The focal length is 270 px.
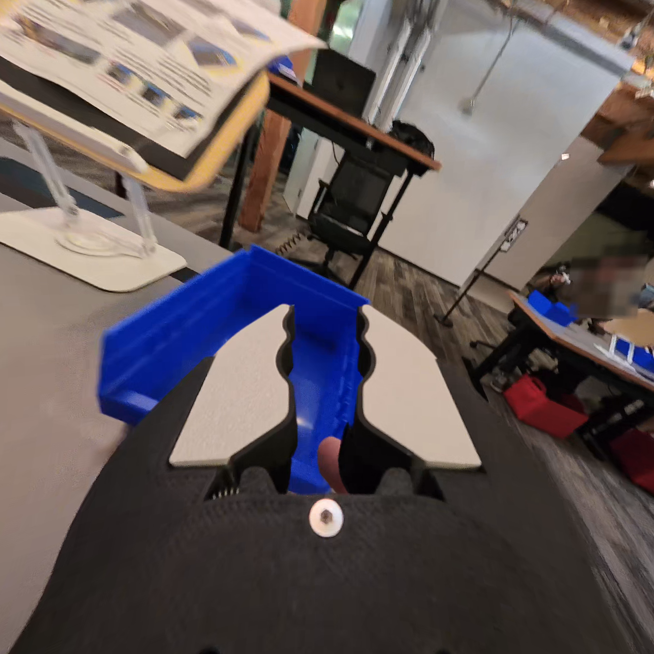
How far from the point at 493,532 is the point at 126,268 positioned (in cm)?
51.6

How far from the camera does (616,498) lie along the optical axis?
5.919 feet

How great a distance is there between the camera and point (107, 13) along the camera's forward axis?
0.350 metres

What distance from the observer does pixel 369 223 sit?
2332 mm

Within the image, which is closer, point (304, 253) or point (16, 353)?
point (16, 353)

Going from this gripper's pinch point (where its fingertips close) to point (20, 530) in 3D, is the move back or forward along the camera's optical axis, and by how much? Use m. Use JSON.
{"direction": "forward", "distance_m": 0.036}

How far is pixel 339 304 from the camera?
18.41 inches

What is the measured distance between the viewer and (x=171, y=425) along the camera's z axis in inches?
2.74

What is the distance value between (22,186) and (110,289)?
13.10 inches

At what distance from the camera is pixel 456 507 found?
55 mm

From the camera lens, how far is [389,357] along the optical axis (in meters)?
0.094

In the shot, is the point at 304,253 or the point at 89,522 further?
the point at 304,253

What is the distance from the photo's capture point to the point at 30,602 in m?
0.161

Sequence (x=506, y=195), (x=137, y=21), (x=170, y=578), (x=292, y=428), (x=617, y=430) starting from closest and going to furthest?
(x=170, y=578)
(x=292, y=428)
(x=137, y=21)
(x=617, y=430)
(x=506, y=195)

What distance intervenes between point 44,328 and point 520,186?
4982 millimetres

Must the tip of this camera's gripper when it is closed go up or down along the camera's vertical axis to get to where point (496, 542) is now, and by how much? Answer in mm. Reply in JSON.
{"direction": "down", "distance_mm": 45}

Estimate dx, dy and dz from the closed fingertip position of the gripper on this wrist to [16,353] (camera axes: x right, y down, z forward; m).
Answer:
(-0.300, 0.034, 0.121)

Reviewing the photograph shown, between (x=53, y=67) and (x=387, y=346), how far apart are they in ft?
1.702

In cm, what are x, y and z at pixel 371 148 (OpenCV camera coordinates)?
(23.6, -94.9, 145.5)

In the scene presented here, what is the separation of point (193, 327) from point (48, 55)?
0.369m

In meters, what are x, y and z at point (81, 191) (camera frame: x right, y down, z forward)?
(-0.498, -0.276, 0.557)

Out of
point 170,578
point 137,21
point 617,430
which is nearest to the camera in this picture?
point 170,578

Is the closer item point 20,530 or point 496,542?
point 496,542

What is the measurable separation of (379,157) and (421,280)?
9.744ft

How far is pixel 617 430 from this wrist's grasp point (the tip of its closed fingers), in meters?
3.268

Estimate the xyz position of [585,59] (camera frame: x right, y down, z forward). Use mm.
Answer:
(2938, -3039, 3116)

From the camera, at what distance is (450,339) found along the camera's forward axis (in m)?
2.829
